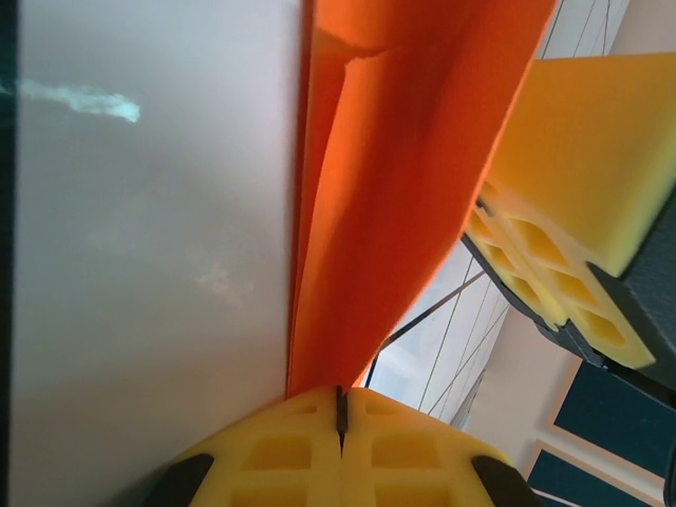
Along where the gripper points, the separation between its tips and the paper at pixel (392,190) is 0.7 centimetres.
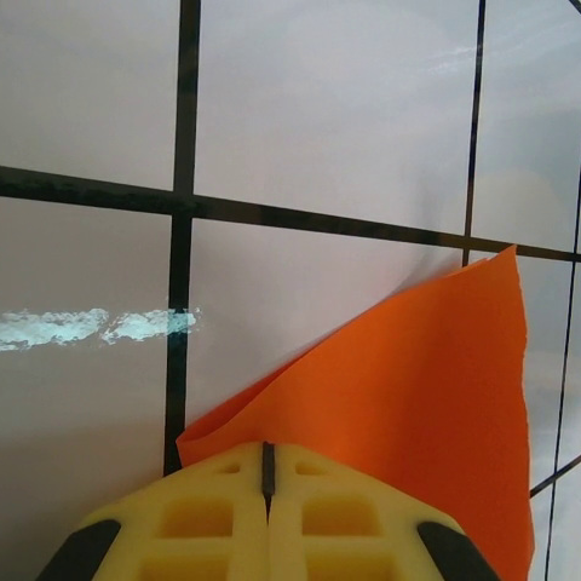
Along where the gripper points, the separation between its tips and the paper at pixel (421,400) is 3.2 centimetres.
